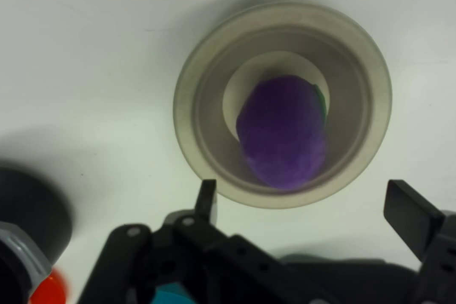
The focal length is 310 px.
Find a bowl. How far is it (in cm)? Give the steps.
Location: (303, 30)
Endpoints: (173, 105), (391, 105)
Size in pixels = 391 − 173 = 218 px
Physical size ≈ 15.9 cm
Distance = focal length × physical size ÷ size in pixels = 310 × 15.9 ÷ 218 = 22.6 cm
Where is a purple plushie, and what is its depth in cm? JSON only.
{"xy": [281, 119], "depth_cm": 20.5}
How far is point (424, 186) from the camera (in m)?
0.298
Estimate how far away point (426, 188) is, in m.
0.299
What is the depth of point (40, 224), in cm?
25.5
